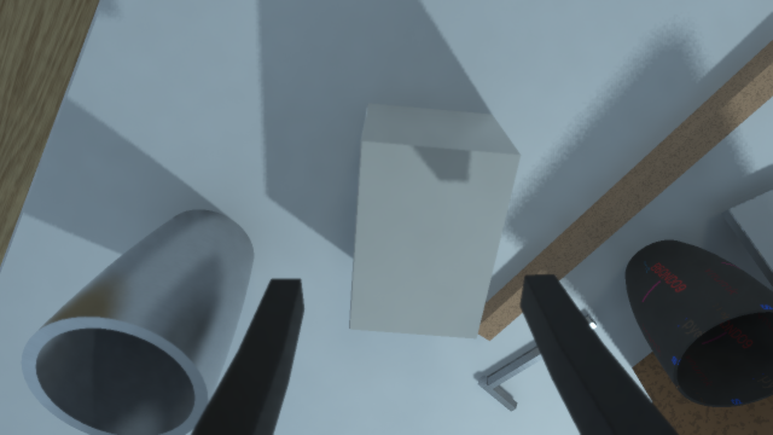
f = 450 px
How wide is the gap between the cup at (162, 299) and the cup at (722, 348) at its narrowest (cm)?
18 centimetres
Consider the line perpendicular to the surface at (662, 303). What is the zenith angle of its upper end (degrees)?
87°
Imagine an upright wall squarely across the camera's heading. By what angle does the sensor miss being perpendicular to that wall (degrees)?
28°
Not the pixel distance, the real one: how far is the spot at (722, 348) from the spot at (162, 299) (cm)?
24 centimetres
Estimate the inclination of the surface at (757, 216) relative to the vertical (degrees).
46°
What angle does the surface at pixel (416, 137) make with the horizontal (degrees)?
90°
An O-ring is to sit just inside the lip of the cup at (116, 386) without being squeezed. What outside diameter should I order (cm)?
5 centimetres
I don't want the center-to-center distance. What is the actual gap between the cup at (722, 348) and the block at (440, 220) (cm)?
8 centimetres
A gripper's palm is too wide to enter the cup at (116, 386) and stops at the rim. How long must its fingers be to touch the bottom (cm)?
8 centimetres
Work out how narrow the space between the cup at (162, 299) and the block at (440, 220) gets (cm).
5 centimetres
